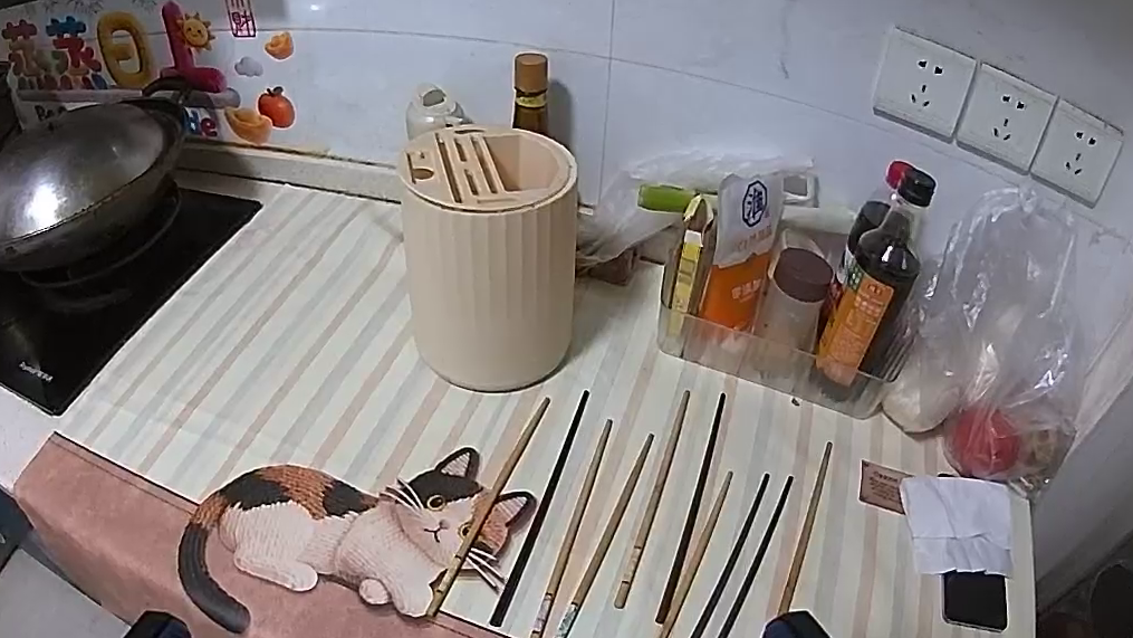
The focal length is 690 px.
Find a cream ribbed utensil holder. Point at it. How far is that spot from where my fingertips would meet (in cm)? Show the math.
Where the fingertips would meet: at (472, 593), depth ≈ 13.1 cm
Cream ribbed utensil holder: at (488, 266), depth ≈ 52.0 cm
Forward = object depth - fingertip depth = 52.0 - 13.1 = 38.9 cm
Right of the fingertips ≈ 1.2 cm
Down from the fingertips ≈ -14.9 cm
Straight-line distance = √(forward² + right² + down²) = √(38.9² + 1.2² + (-14.9)²) = 41.7 cm
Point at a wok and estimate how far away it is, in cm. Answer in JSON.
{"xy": [65, 193], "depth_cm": 65.4}
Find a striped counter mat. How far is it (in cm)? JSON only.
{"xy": [289, 372], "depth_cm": 65.4}
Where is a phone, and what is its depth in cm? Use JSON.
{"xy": [975, 602], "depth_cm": 46.0}
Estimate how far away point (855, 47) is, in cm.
47.8
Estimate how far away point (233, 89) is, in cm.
80.9
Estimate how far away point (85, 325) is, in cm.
71.2
